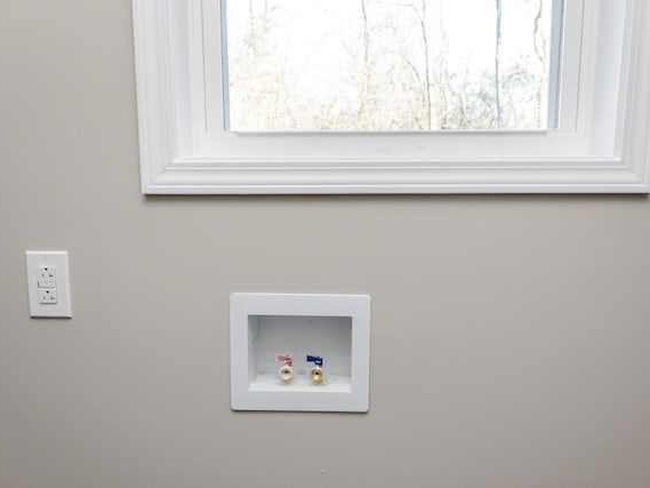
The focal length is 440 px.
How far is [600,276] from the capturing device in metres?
0.72

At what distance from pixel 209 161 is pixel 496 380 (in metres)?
0.61

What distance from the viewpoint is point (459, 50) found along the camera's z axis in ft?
2.56

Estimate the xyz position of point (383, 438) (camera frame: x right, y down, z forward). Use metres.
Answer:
(0.10, 0.34, 0.78)

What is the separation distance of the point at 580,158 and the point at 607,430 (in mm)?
470

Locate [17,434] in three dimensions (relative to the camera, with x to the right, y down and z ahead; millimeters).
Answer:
(-559, 347, 826)

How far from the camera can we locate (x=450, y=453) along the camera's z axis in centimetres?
78

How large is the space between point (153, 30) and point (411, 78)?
1.43ft

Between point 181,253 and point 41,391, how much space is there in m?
0.36

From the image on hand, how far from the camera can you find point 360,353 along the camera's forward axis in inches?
29.8

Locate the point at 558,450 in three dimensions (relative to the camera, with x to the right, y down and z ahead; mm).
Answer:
(407, 361, 761)

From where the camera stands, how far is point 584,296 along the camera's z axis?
728mm

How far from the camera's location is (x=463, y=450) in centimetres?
77

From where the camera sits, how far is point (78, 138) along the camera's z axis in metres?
0.75

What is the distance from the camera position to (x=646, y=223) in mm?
709

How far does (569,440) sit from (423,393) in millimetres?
267

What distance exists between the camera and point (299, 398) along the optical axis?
30.5 inches

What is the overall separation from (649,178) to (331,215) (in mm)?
510
